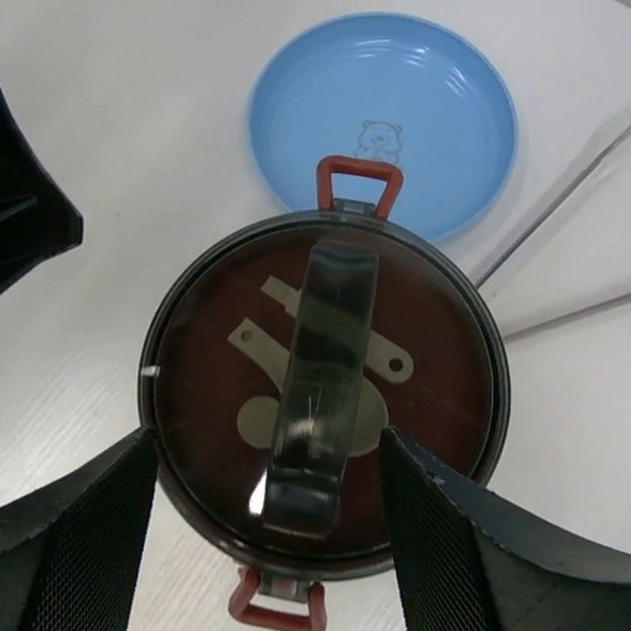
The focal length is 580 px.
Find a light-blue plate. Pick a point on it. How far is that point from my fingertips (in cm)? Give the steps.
Where the fingertips would meet: pixel (264, 435), depth ≈ 14.9 cm
Light-blue plate: pixel (391, 88), depth ≈ 45.1 cm
Forward = object depth − fingertip depth = 45.1 − 14.9 = 30.2 cm
Right of the fingertips ≈ 9.2 cm
Down from the fingertips ≈ -23.2 cm
Total distance = √(forward² + right² + down²) = √(30.2² + 9.2² + (-23.2)²) = 39.2 cm
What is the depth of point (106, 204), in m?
0.434
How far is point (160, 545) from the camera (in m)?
0.376
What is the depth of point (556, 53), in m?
0.466
